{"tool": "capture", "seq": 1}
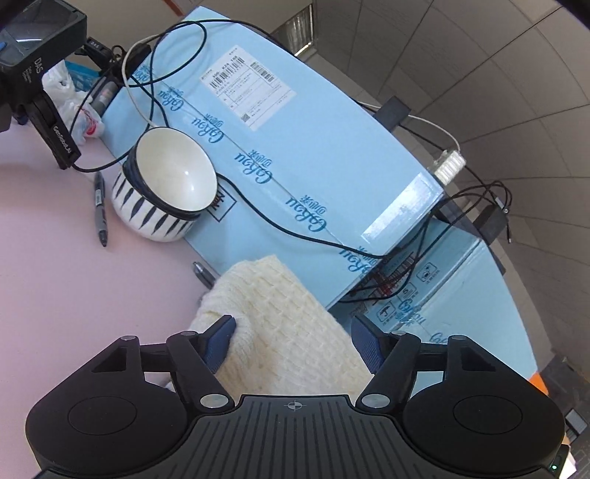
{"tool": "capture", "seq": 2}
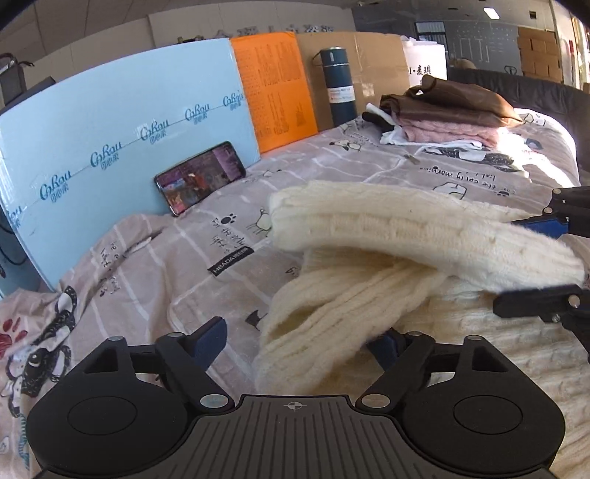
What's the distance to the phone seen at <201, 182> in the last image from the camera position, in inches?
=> Approximately 16 in.
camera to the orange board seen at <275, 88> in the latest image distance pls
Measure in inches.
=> Approximately 21 in.
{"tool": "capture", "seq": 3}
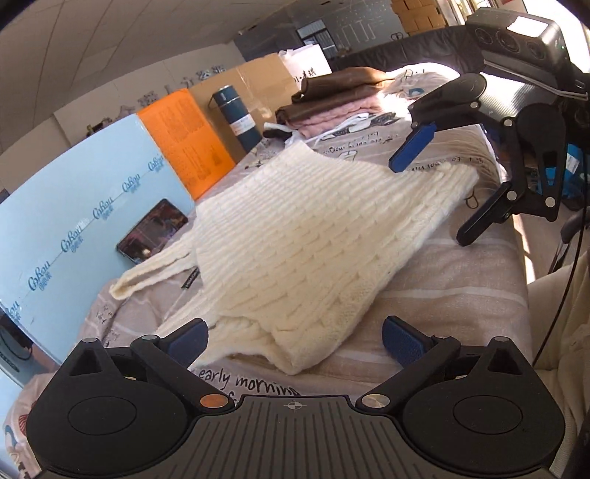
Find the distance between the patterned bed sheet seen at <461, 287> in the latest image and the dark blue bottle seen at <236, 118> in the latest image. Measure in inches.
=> Approximately 27 in.
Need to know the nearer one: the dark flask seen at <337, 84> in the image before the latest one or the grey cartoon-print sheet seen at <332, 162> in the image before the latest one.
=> The grey cartoon-print sheet.
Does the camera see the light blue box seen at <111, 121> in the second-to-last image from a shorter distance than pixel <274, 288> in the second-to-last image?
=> No.
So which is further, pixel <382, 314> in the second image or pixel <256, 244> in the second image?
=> Pixel <256, 244> in the second image.
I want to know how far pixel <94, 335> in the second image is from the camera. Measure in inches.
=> Approximately 8 in.
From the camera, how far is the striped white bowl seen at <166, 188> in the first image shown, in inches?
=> Approximately 11 in.
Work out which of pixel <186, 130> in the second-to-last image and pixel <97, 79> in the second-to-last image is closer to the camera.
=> Pixel <97, 79> in the second-to-last image.
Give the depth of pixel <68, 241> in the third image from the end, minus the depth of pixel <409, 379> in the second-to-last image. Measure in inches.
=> 4 in.
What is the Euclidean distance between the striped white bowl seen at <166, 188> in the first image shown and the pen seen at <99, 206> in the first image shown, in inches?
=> Approximately 3 in.
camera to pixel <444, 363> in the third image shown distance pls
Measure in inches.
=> Approximately 3 in.
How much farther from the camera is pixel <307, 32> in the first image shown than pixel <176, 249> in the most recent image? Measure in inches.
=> 95 in.
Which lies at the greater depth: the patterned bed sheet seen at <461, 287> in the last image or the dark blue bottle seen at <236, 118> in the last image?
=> The dark blue bottle.
